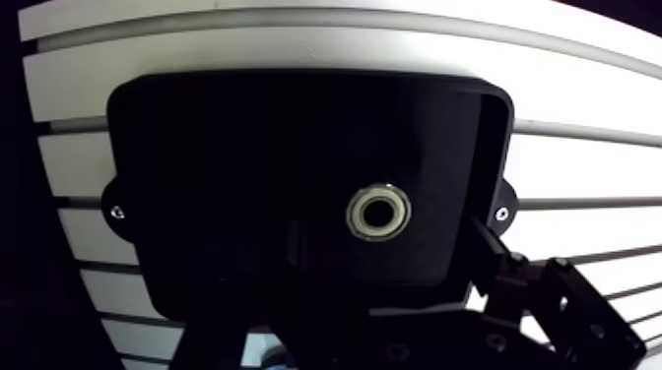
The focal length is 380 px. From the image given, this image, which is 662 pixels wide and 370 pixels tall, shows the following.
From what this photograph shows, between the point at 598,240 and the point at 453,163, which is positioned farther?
the point at 598,240

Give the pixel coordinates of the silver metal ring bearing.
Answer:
[377,212]

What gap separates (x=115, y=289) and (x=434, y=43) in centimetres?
25.5

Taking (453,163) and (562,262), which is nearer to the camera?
(562,262)

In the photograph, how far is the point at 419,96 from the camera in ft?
0.559

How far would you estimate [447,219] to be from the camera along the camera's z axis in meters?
0.201

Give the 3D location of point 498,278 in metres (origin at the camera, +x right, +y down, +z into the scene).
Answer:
(0.059, 0.029, 0.111)

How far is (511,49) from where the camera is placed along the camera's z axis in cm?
16.8

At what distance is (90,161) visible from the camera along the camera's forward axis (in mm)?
192

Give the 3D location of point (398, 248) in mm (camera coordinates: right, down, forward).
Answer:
(46, 33, 206)

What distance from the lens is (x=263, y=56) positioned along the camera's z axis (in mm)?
171

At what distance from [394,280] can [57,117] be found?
221 mm

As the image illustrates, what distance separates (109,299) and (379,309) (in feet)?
0.629

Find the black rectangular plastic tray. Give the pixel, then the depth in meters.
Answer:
(247, 148), 0.177 meters

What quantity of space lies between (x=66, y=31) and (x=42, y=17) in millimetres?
19

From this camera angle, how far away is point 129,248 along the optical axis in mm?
219

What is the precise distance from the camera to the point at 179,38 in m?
0.165

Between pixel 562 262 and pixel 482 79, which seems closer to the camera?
pixel 562 262

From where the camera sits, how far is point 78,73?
168 millimetres
